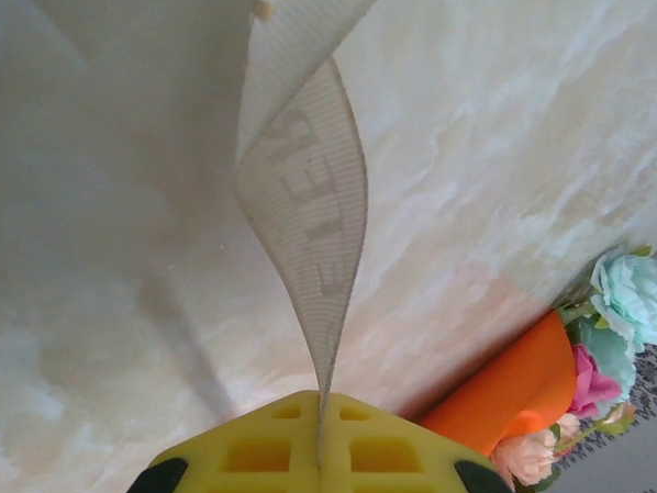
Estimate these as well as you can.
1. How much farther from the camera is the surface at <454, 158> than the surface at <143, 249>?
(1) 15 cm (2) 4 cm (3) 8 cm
2
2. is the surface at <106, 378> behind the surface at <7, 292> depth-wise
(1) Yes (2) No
1
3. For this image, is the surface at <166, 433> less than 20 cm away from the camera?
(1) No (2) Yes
2
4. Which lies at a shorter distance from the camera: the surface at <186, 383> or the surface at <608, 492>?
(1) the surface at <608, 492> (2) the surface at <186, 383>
2
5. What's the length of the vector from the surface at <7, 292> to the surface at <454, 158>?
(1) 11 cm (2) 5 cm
1
